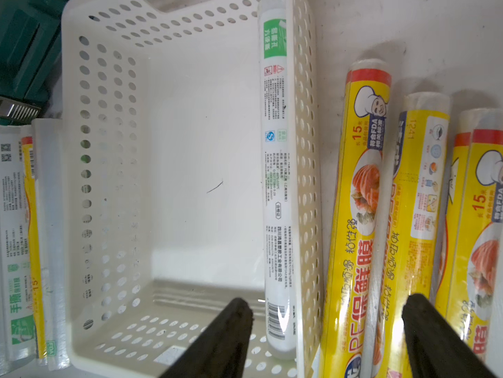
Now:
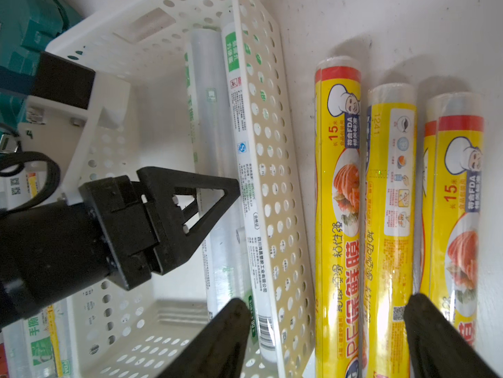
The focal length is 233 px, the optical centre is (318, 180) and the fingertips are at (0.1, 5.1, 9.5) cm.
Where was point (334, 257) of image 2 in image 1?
[346, 253]
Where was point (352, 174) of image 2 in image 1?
[373, 174]
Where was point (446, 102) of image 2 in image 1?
[480, 115]
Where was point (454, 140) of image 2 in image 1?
[486, 153]
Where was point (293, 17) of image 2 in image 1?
[328, 13]
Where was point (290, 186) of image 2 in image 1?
[313, 179]
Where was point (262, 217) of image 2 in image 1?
[296, 208]
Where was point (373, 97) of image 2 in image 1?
[408, 103]
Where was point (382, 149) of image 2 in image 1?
[415, 154]
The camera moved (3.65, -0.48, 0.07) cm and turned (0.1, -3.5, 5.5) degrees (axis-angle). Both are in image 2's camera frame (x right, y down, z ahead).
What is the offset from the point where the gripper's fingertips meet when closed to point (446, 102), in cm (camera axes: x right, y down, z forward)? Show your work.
Match in image 1: (480, 115)
Lens distortion: small
Corrected for the turn = (480, 115) rotated by (-0.1, 3.5, -5.5) degrees = (495, 96)
Parallax in x = 495 - 446 = 49 px
Pixels from centre = 495 - 318 = 177 px
Depth = (focal length * move right - pixels from centre * move ahead) / parallax = (233 * 3.65 - 177 * 0.07) / 49 = (850.45 - 12.39) / 49 = 838.06 / 49 = 17.1 cm
Right of the camera ≈ 9.4 cm
Down from the camera ≈ -5.3 cm
Offset = (right, down, depth) - fingertips = (9.4, -5.3, 17.1) - (0.1, 5.1, 9.5) = (9.3, -10.4, 7.6) cm
If I closed now, would that point be between the fingertips? no
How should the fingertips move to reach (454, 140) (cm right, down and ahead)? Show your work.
Match in image 1: (486, 153)
Lens distortion: small
Corrected for the turn = (486, 153) rotated by (-0.1, 3.5, -5.5) degrees = (505, 135)
Parallax in x = 505 - 454 = 51 px
Pixels from centre = 505 - 318 = 187 px
Depth = (focal length * move right - pixels from centre * move ahead) / parallax = (233 * 3.65 - 187 * 0.07) / 51 = (850.45 - 13.09) / 51 = 837.36 / 51 = 16.4 cm
Right of the camera ≈ 9.6 cm
Down from the camera ≈ -2.6 cm
Offset = (right, down, depth) - fingertips = (9.6, -2.6, 16.4) - (0.1, 5.1, 9.5) = (9.5, -7.7, 6.9) cm
If I closed now, would that point be between the fingertips? no
